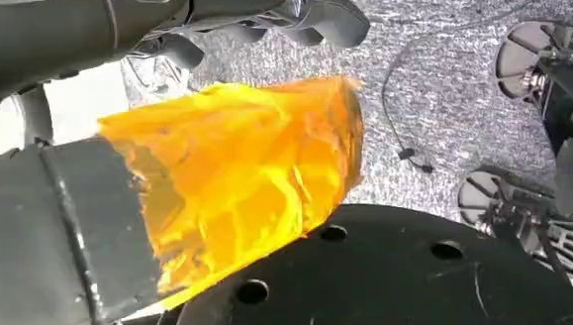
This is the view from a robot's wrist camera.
Query: Looking at this photo, what's the depth of the surface at (432, 38)? (Unit: centimeters) Leave out the unit.
Result: 56.2
Query: Looking at this photo, what's the depth of the surface at (516, 92)? (Unit: centimeters) Leave out the unit.
Result: 51.2
Query: Looking at this photo, what's the depth of the surface at (449, 246)? (Unit: centimeters) Leave out the unit.
Result: 12.8
Query: Looking at this photo, what's the depth of the surface at (322, 308)? (Unit: centimeters) Leave out the unit.
Result: 10.6
Query: Looking at this photo, what's the depth of the surface at (425, 253)? (Unit: centimeters) Leave out the unit.
Result: 12.3
Query: Looking at this photo, what's the depth of the surface at (231, 313)? (Unit: centimeters) Leave out the unit.
Result: 10.5
Query: How far is the surface at (231, 313) from the surface at (432, 38)? (Unit: centimeters) Leave out the unit.
Result: 53.9
